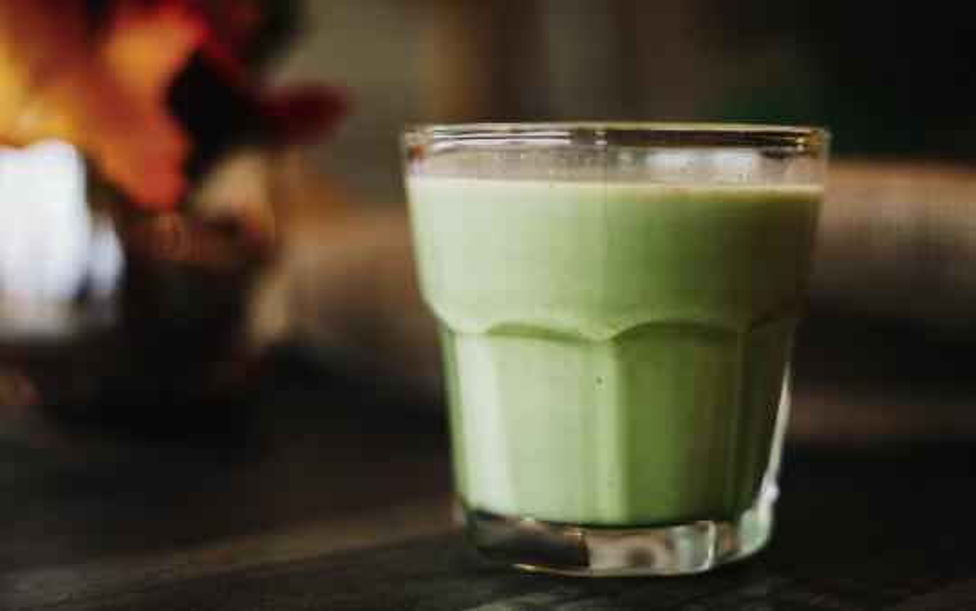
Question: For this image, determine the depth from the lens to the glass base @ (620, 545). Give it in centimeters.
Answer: 35.7 centimeters

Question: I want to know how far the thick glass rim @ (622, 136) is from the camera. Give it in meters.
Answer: 0.342 meters

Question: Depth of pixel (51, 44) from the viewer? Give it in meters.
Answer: 0.408 meters

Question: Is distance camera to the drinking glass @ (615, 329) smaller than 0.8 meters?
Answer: yes

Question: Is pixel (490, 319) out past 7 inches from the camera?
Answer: yes

